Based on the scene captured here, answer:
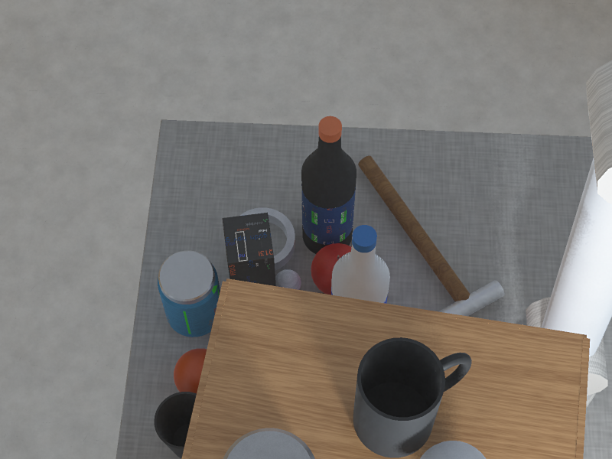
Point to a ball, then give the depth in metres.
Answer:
[288,279], 1.610 metres

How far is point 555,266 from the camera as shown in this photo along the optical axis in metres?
1.662

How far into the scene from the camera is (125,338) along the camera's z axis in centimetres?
254.7

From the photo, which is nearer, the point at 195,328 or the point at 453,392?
the point at 453,392

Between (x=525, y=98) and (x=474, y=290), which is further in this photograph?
(x=525, y=98)

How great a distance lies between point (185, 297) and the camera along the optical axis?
4.926 ft

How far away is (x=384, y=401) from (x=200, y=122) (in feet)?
2.878

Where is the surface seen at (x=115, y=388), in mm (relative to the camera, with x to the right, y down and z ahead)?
(-429, 357, 2491)

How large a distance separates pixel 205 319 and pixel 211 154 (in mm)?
314

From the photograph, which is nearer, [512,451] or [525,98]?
[512,451]

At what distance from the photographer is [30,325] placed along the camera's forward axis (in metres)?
2.564

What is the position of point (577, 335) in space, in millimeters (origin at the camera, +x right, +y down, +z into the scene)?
(255, 100, 1041)

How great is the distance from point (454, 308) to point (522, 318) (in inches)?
4.16

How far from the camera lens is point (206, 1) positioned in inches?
118.34

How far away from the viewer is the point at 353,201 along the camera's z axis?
5.162 feet

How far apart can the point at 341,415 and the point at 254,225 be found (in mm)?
516

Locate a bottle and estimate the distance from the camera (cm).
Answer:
(328,190), 150.1 cm

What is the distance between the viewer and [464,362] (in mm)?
943

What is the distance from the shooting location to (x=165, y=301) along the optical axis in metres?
1.521
